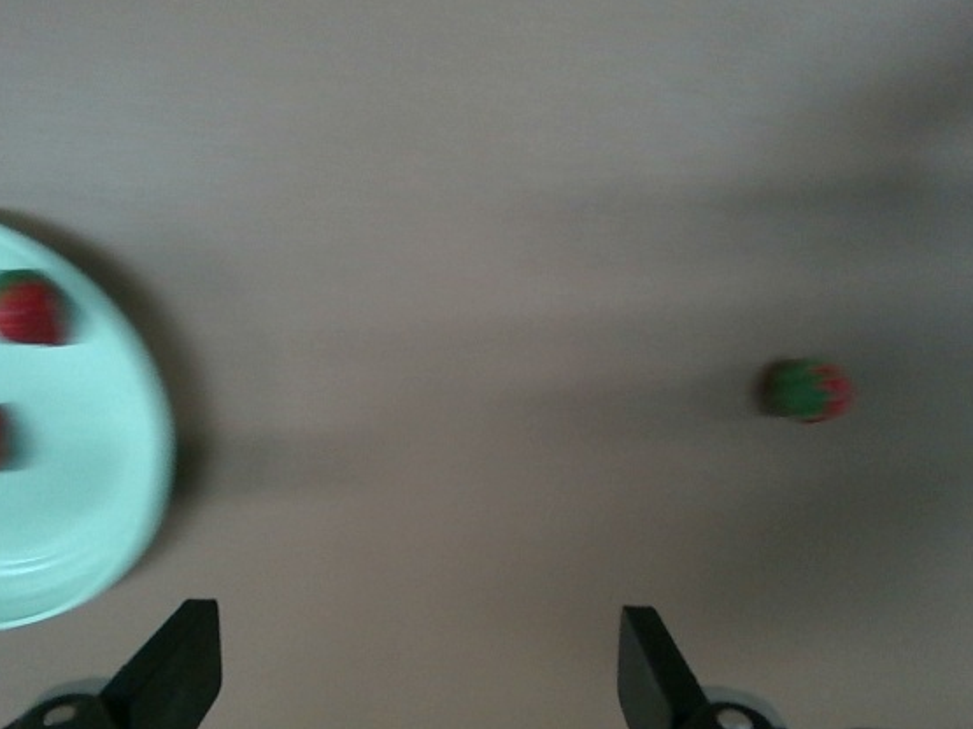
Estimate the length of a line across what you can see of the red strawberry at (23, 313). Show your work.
True size ≈ 3.1 cm
Opposite edges: (23, 270), (23, 342)
Size in the image = 342 − 270 = 72 px
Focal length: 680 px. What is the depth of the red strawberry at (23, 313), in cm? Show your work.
Distance = focal length × true size / size in the image = 680 × 3.1 / 72 = 29.3 cm
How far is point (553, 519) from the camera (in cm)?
35.5
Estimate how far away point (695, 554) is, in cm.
36.4
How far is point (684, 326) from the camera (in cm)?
33.0
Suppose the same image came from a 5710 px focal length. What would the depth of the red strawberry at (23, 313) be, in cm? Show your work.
Distance = focal length × true size / size in the image = 5710 × 3.1 / 72 = 245.8 cm
